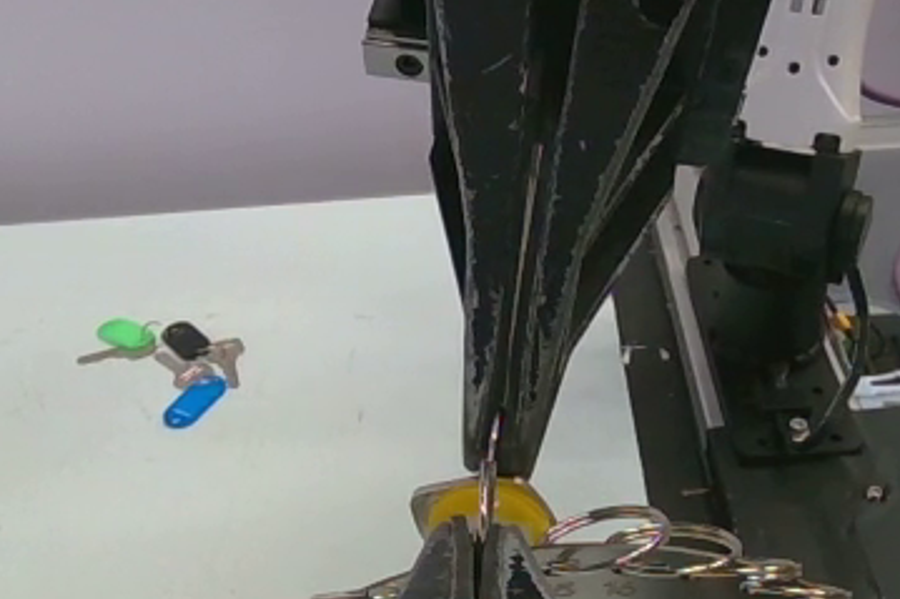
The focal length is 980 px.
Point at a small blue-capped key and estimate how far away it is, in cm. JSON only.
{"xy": [196, 402], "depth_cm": 61.8}
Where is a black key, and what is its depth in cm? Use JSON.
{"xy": [181, 339], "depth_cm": 66.7}
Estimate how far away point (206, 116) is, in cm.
83.2
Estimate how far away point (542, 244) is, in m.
0.15
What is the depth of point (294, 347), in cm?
65.9
